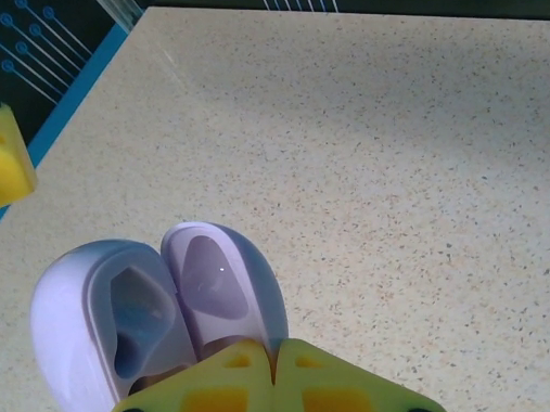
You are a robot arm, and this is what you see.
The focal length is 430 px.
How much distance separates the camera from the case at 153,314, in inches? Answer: about 3.4 inches
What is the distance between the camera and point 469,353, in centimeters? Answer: about 32.0 centimeters
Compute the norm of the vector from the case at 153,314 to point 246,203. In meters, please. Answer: about 0.377 meters
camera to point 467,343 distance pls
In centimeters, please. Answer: about 32.3 centimeters
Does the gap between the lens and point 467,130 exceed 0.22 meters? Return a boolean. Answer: true
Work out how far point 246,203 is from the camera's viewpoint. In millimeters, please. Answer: about 464 millimeters
